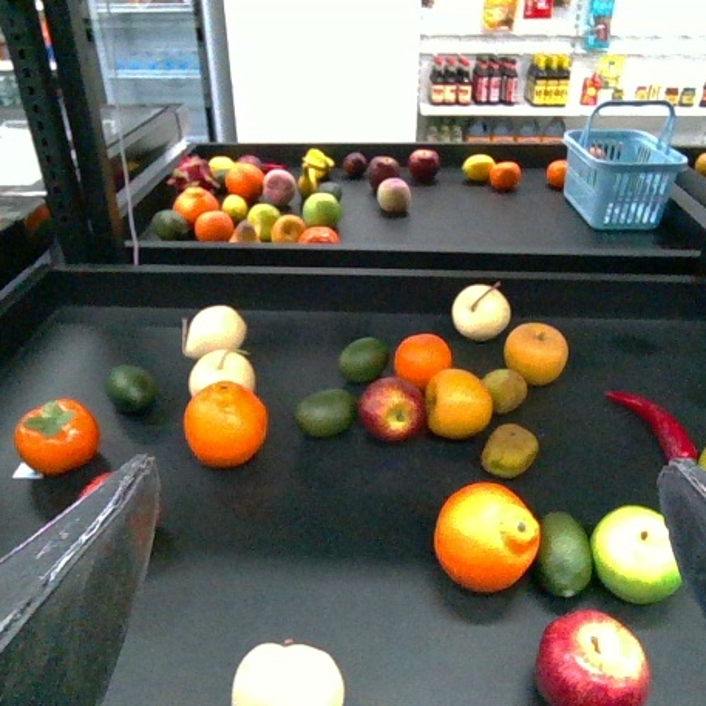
Question: After rotating the image 180 degrees, is the cream apple seen at (x=288, y=678) on the right or left of the green apple seen at (x=635, y=553)?
Answer: Right.

Question: If the red chilli is struck on the side facing away from the cream apple seen at (x=288, y=678), which way does it get knocked from the camera's view, left or right?
Answer: Left.

Question: Treating the picture as a map oriented with north at the top, which is further south: the lemon or the red apple seen at (x=592, y=661)?
Answer: The red apple.

Question: Which direction would be a mistaken instruction for sliding from the lemon over to the red chilli in this image, right or left?
Answer: Left.

Question: If a robot cleared objects in order of distance from the camera, farthest first, would the lemon be cleared before the dark green avocado?
Answer: Yes.

